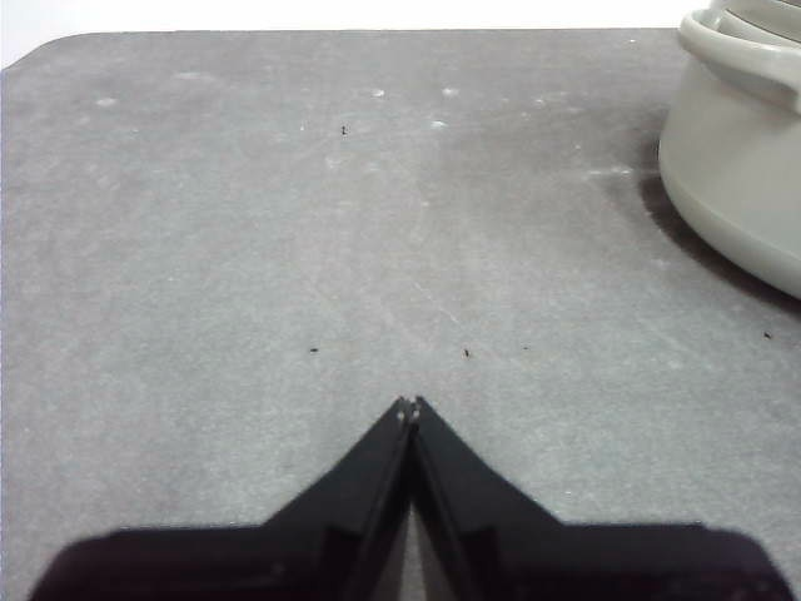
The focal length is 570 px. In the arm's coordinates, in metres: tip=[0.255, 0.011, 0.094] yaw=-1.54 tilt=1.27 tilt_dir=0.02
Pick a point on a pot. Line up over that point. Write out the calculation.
Pot: at (730, 144)
Spot straight below the gripper: (407, 596)
Error right in the picture: about 0.154 m
Error up in the picture: about 0.175 m
Picture right, in the arm's axes = (cos(yaw), sin(yaw)) = (cos(-1.54), sin(-1.54)) = (0.031, -1.000)
Picture up, in the arm's axes = (-sin(yaw), cos(yaw)) = (1.000, 0.031)
Move = error right * picture right + error up * picture up = 0.154 * (0.031, -1.000) + 0.175 * (1.000, 0.031) = (0.180, -0.149) m
Target = tip + move = (0.255, 0.011) + (0.180, -0.149) = (0.435, -0.138) m
Length of the move = sqrt(0.180^2 + (-0.149)^2) = 0.234 m
Lined up to begin with (within 0.02 m)? 0.234 >= 0.02, so no
